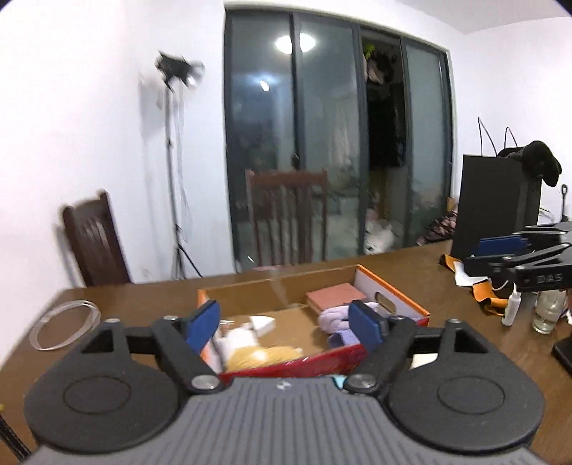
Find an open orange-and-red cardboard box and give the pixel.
(390,288)
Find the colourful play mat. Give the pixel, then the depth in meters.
This photo doesn't show any colourful play mat.
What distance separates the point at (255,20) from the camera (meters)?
1.63 m
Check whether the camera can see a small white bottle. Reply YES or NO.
YES
